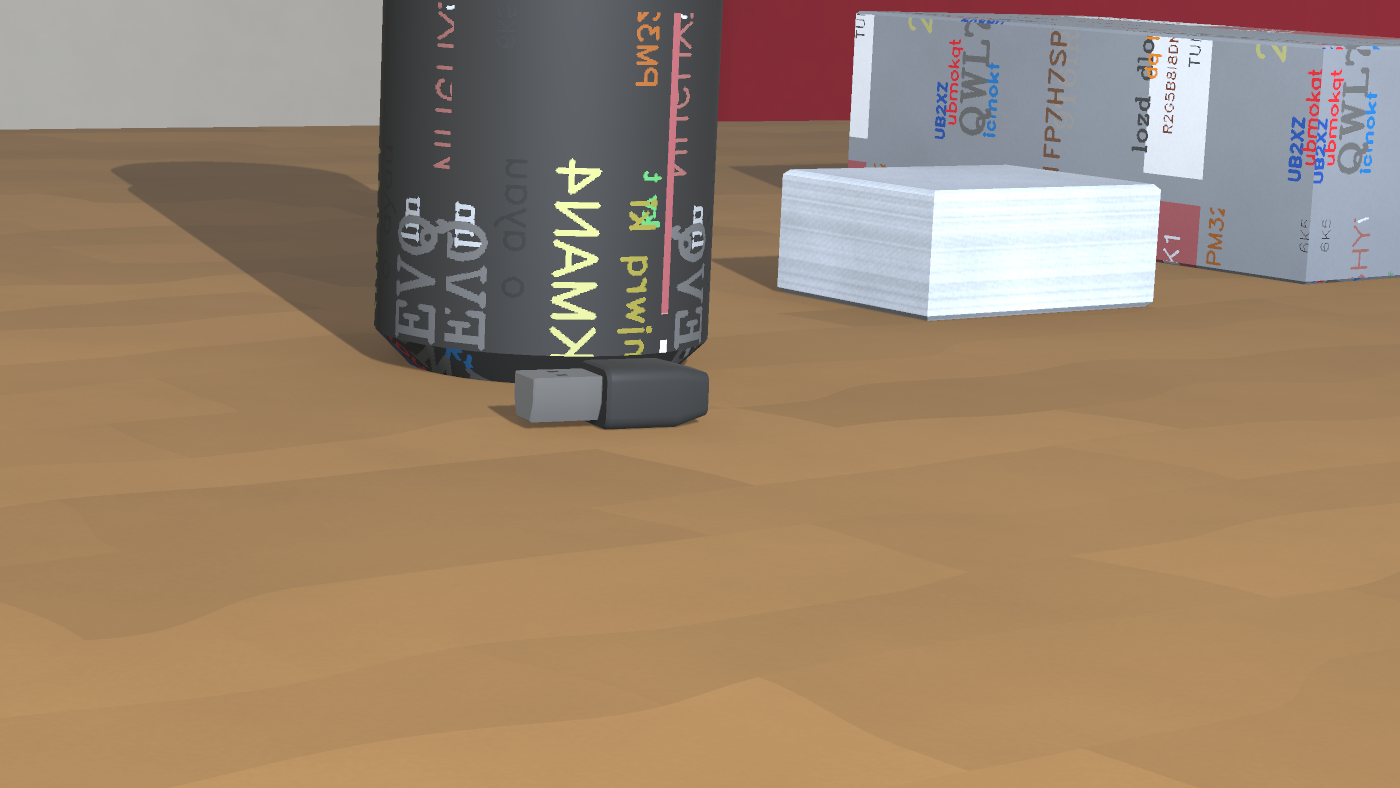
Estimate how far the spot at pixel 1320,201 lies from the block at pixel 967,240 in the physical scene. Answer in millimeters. Approximately 135 millimetres.
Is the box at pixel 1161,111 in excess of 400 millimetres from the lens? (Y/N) Y.
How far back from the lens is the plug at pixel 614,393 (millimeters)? Approximately 457 millimetres.
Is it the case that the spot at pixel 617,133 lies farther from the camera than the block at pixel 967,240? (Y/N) N.
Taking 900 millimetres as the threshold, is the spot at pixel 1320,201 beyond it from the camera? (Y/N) N.
